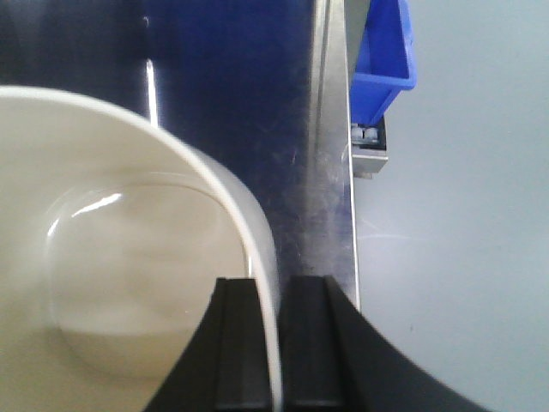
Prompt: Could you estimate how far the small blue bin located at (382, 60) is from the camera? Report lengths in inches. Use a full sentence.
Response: Relative to the camera, the small blue bin located at (382, 60) sits at a depth of 41.6 in.

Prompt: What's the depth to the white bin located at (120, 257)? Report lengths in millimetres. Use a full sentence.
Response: From where the picture was taken, the white bin located at (120, 257) is about 180 mm away.

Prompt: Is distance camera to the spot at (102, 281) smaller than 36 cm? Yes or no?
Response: yes

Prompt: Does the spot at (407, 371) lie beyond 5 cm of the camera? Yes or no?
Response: yes

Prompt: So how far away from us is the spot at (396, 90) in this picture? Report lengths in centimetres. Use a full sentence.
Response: In this image, the depth of the spot at (396, 90) is roughly 88.7 cm.

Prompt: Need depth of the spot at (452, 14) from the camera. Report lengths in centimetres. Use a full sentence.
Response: The depth of the spot at (452, 14) is 151.7 cm.

